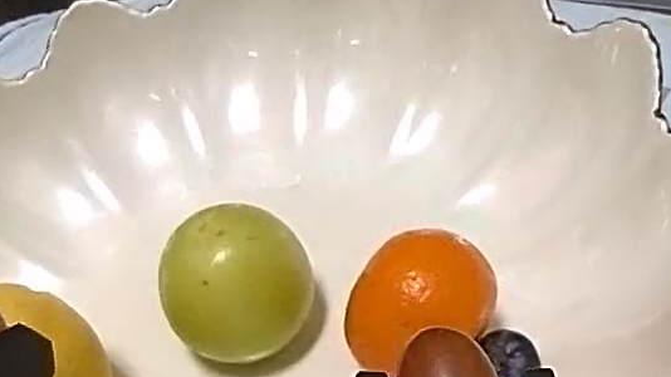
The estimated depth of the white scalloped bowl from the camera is 29.8 cm.
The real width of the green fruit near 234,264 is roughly 4.6 cm.
